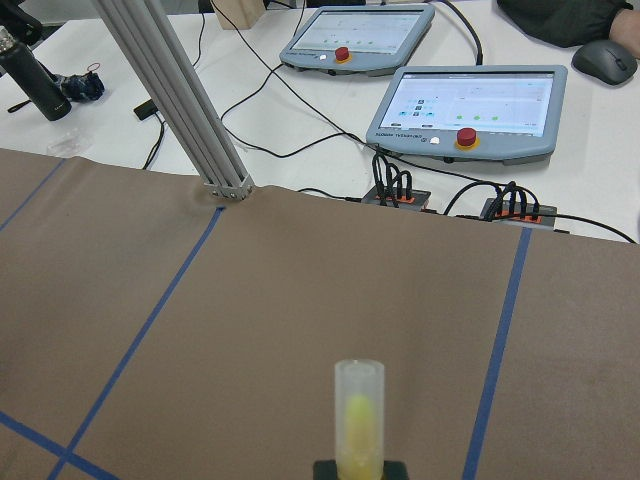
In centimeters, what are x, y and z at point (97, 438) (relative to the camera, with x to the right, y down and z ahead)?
(-24.1, 21.7, 49.9)

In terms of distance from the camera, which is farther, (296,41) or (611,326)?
(296,41)

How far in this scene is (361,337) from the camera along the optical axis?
49.3cm

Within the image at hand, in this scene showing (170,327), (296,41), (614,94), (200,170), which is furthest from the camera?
(296,41)

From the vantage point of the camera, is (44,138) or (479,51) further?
(44,138)

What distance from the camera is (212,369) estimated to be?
20.27 inches

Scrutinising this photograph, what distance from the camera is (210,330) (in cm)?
54.6

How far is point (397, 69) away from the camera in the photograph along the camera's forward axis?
0.891m

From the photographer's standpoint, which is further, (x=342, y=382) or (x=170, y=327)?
(x=170, y=327)

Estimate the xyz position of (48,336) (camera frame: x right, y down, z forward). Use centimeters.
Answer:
(-35.7, 12.9, 60.4)

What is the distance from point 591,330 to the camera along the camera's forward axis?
0.436 meters

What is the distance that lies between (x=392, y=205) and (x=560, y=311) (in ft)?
0.918

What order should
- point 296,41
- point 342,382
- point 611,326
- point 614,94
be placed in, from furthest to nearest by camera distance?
point 296,41, point 614,94, point 611,326, point 342,382

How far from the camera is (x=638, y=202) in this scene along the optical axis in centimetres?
61.8

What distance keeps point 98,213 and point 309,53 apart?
56.6cm

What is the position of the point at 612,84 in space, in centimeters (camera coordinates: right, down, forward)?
(48.3, -25.4, 75.9)

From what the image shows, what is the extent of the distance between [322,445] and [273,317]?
154 mm

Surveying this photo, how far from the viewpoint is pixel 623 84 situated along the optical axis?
0.754m

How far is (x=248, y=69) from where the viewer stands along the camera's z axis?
3.591 ft

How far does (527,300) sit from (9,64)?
1192mm

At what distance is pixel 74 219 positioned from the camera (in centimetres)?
74.0

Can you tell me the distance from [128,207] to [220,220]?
0.175 m

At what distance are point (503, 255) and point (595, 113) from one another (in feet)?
1.291
